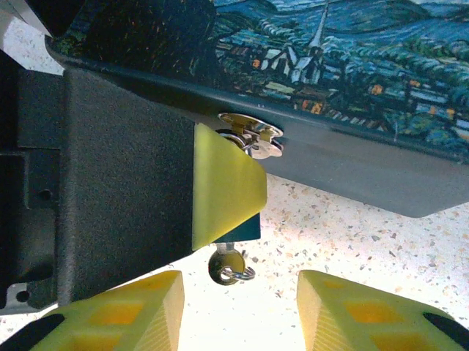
With depth held fixed, what translation aligns the gripper with the padlock at pixel [247, 230]? Round it. Right 0 cm; up 1 cm
Where along the depth axis is the padlock at pixel [247, 230], counting from the camera? Round it. Roughly 10 cm
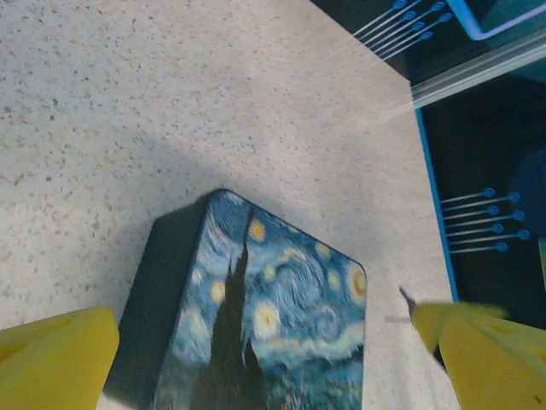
Where along the depth axis is the box lid at pixel [273, 315], counting from the camera? Round it. Roughly 21 cm
